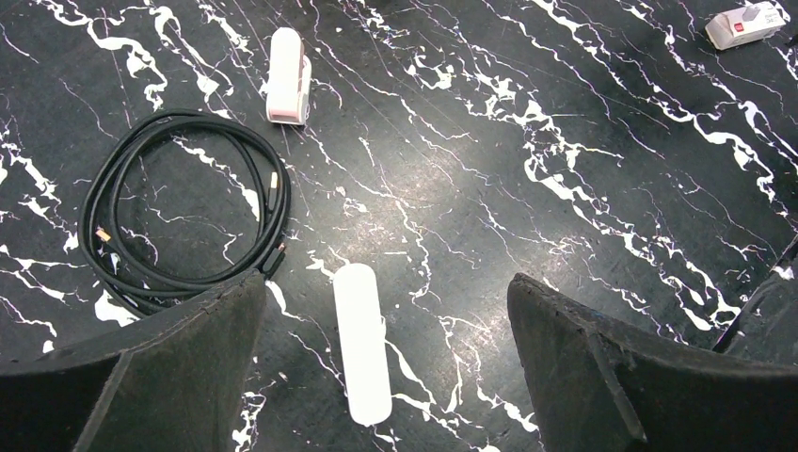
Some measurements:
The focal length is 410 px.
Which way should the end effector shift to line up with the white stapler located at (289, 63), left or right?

left

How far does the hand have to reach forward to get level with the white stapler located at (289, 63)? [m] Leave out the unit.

0.205

